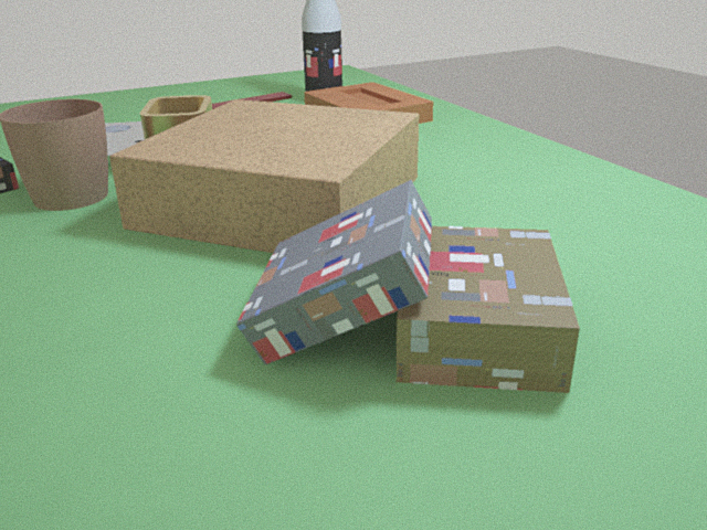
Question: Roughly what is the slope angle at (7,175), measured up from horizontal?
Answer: ~90°

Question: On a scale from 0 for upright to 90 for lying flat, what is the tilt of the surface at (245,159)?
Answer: ~90°

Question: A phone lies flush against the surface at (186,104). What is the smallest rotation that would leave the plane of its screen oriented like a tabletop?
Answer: ~90°

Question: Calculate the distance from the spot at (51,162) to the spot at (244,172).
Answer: ~0.173 meters

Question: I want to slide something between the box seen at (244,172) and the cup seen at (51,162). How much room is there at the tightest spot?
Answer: ~0.047 meters

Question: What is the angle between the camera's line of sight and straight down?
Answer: ~63°

